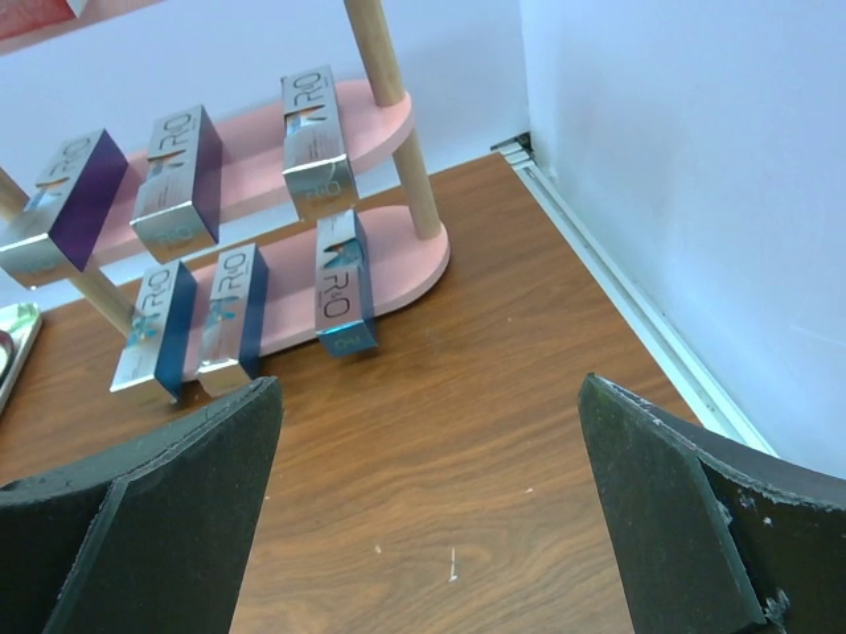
**Question:** How deep is the teal carton at pixel x=340, y=284 relative to the fingertips, in the gripper's pointing direction?
1: 6.8 inches
2: 11.3 inches
3: 18.8 inches
4: 4.1 inches
**Answer:** 2: 11.3 inches

**Question:** Which way is the teal carton at pixel x=340, y=284 from the gripper, left or right?
1: left
2: right
**Answer:** 1: left

